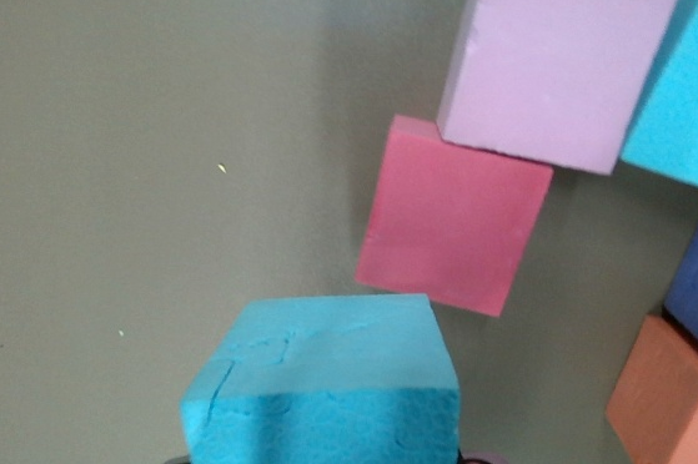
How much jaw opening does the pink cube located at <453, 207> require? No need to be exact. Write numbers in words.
six centimetres
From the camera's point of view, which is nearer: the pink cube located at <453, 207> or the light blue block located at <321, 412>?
the light blue block
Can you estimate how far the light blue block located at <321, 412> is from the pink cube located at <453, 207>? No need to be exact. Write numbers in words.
ten centimetres
